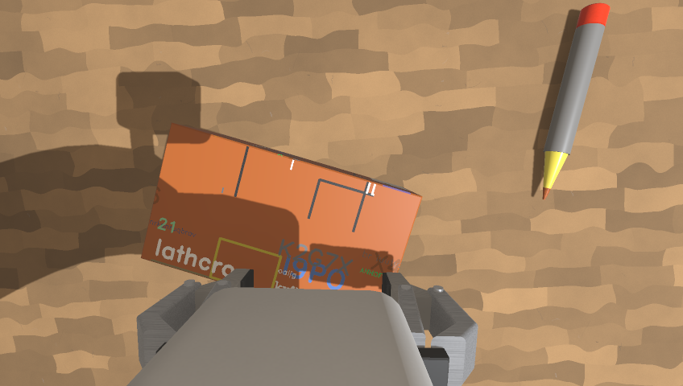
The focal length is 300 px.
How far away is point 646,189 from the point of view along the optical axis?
0.236 metres

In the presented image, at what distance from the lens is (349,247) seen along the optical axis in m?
0.177

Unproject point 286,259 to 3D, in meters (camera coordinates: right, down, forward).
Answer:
(-0.033, 0.040, 0.180)

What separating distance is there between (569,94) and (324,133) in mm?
185

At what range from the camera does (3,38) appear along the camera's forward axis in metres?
0.248

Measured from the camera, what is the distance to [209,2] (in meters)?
0.237

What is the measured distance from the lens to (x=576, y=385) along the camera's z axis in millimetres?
254

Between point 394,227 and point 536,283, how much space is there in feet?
0.522

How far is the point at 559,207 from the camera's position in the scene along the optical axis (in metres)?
0.240

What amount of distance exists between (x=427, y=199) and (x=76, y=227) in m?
0.305

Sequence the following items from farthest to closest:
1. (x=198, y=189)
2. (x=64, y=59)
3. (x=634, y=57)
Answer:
(x=64, y=59) → (x=634, y=57) → (x=198, y=189)

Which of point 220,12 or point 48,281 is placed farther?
point 48,281

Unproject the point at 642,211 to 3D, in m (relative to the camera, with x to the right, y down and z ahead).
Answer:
(0.241, 0.015, 0.237)

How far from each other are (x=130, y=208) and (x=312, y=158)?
0.540 feet

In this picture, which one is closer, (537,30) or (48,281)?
(537,30)

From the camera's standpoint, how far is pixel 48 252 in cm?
26.4

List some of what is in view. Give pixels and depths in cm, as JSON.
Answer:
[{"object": "marker", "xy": [573, 90], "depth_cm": 21.6}, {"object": "box", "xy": [274, 216], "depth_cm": 17.7}]

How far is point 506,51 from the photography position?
231 millimetres
